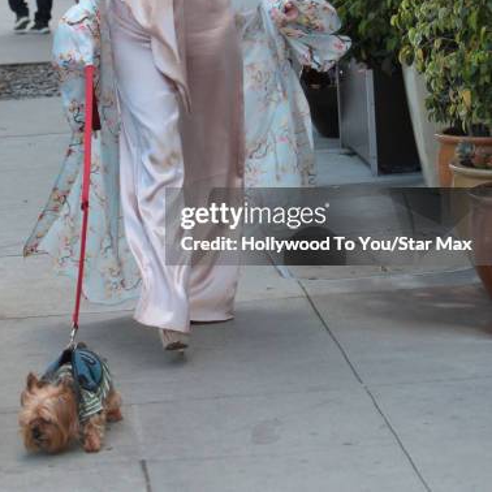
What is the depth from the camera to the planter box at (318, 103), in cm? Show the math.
Edge pixels: (315, 70), (326, 138)
Physical size across the view ≈ 38.5 cm
Apparent size = √((326 - 315)² + (138 - 70)²) = 69 px
Focal length ≈ 1710 px
Depth = focal length × physical size / apparent size = 1710 × 38.5 / 69 = 954.1 cm
